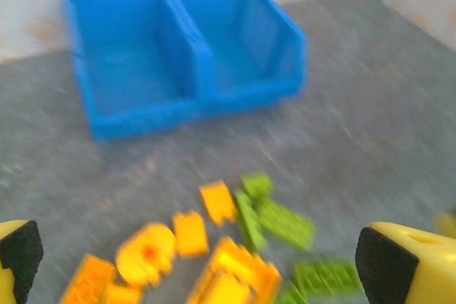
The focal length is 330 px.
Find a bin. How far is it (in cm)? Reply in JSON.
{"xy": [150, 118], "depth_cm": 41.8}
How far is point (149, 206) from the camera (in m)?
0.389
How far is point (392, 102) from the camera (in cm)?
53.9
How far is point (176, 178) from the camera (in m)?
0.417
